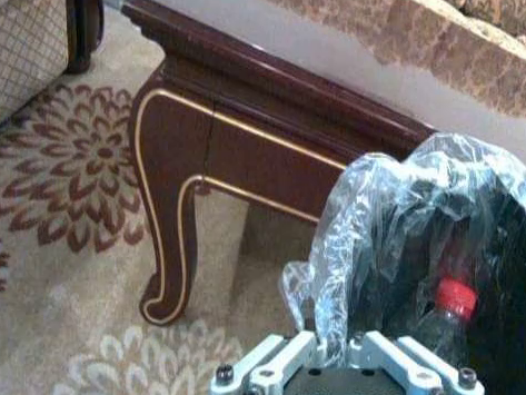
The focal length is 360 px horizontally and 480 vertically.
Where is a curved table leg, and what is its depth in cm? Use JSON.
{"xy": [170, 126], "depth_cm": 54.8}
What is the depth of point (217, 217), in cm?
100.2
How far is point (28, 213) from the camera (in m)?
0.801
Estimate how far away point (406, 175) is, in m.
0.214
